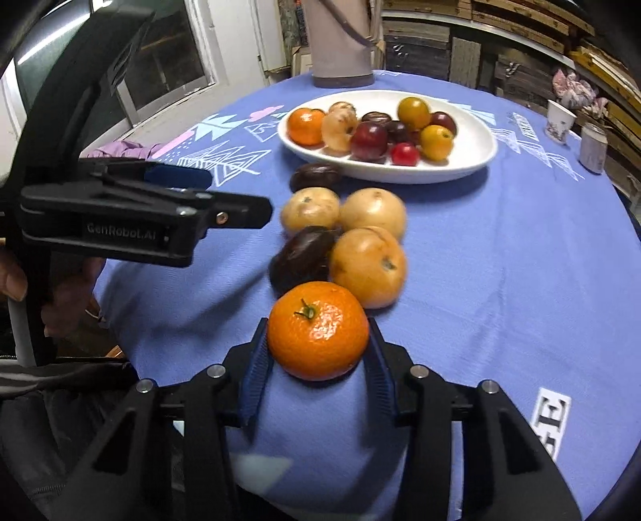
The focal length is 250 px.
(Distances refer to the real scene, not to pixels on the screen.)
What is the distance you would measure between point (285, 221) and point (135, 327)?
0.483 feet

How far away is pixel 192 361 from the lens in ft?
0.435

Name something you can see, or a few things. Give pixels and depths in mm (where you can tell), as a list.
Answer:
- white plate (473,160)
- orange mandarin (317,330): 91 mm

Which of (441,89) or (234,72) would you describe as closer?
(441,89)

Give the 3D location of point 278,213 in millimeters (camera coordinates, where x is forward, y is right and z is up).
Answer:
(207, -33, 43)

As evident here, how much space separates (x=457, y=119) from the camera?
257 mm

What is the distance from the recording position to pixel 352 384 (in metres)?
0.115

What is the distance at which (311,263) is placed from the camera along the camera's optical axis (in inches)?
5.24

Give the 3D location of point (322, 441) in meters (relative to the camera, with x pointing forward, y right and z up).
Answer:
(0.097, 0.003, -0.086)

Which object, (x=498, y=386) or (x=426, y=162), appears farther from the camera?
(x=426, y=162)

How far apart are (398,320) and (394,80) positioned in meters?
0.639

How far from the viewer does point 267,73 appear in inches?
49.84

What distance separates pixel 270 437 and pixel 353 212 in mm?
138

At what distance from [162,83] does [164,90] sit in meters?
0.050

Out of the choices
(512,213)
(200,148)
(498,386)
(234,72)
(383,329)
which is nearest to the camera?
(498,386)

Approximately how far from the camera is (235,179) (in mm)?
254

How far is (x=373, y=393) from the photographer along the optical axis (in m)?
0.111

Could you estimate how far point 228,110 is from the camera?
1.462ft
